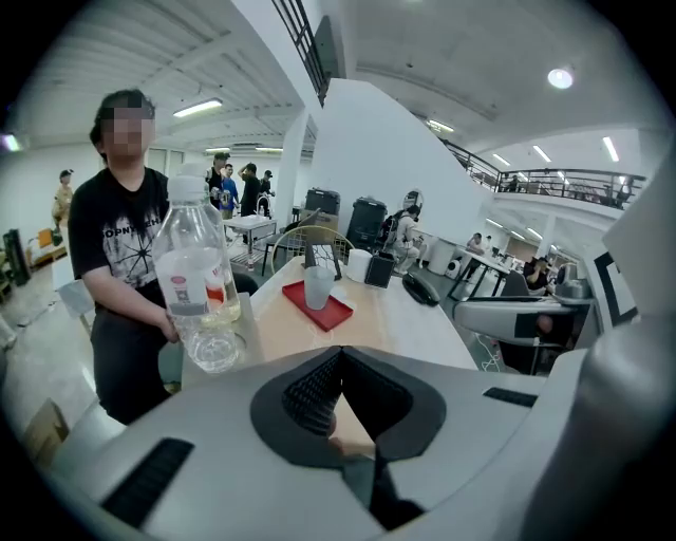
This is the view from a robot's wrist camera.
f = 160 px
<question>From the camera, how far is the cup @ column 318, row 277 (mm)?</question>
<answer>410 mm</answer>
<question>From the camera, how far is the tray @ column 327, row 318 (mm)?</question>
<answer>393 mm</answer>
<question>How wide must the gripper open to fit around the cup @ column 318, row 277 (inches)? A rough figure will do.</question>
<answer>3 in</answer>
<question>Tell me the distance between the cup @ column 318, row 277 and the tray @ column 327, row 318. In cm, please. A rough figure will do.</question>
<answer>11 cm</answer>
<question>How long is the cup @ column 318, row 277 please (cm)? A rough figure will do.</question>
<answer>11 cm</answer>
